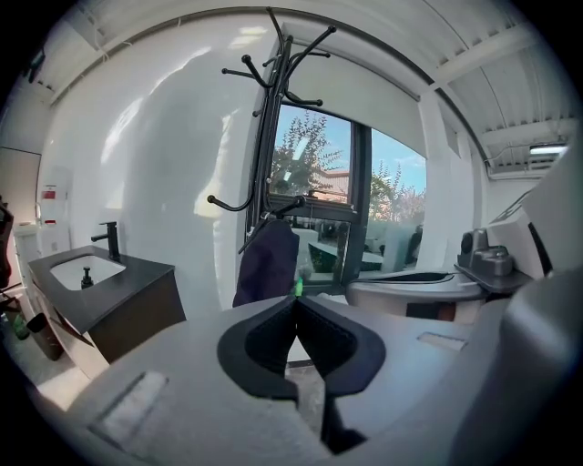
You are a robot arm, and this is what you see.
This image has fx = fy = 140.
- Euclidean distance point (367, 216) to the bag at (267, 265) (mm): 911
- point (260, 330) to point (366, 320) dist (mm): 57
- camera proximity point (382, 193) vs the bag at (267, 265): bag at (267, 265)
- measured distance point (207, 229) to point (201, 285) (mm): 265
- point (196, 261) z-depth (mm): 525
- point (260, 330) range from camera (mm): 61
